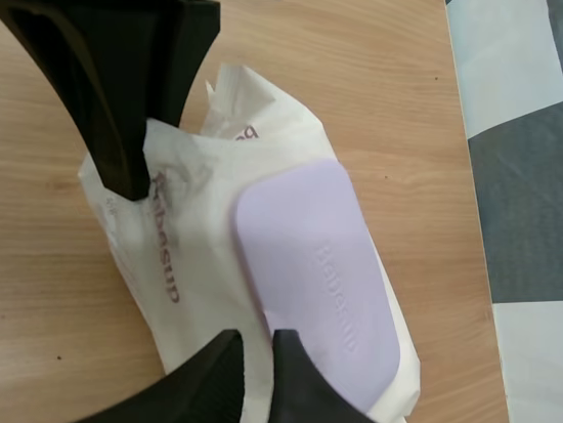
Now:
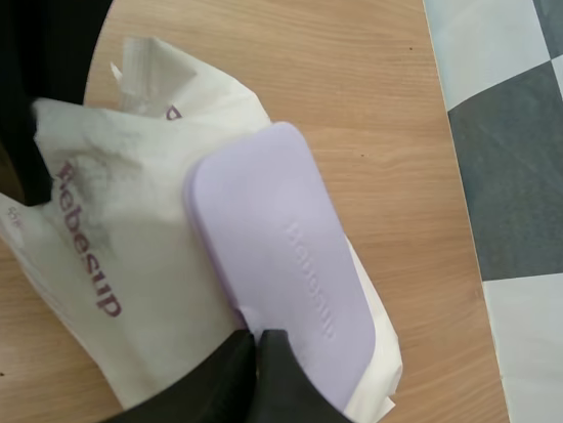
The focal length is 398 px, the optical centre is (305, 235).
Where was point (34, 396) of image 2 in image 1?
[84, 380]
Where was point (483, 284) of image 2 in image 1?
[493, 306]
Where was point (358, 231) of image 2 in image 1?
[379, 249]
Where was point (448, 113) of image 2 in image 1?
[468, 141]
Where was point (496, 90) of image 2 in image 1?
[516, 123]
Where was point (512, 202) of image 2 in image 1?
[525, 229]
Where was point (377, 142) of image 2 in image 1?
[400, 166]
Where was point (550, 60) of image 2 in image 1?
out of view
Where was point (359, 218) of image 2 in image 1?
[381, 236]
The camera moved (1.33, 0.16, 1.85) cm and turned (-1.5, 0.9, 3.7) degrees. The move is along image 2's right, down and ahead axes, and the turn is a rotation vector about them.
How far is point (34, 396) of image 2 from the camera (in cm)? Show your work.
In image 1: (84, 380)
Lens distortion: small
Corrected for the turn = (84, 380) rotated by (1.5, -0.9, -3.7) degrees = (87, 384)
Parallax in x = 87 - 34 = 53 px
Pixels from centre = 87 - 305 = -218 px
Depth = (focal length × move right - pixels from centre × move ahead) / parallax = (398 × 1.33 - (-218) × 1.85) / 53 = (529.34 - (-403.3)) / 53 = 932.64 / 53 = 17.6 cm
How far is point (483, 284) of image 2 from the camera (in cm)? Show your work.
In image 1: (493, 306)
Lens distortion: small
Corrected for the turn = (493, 306) rotated by (1.5, -0.9, -3.7) degrees = (488, 283)
Parallax in x = 488 - 483 = 5 px, too small to triangulate
Depth by eye ≈ 33.3 cm
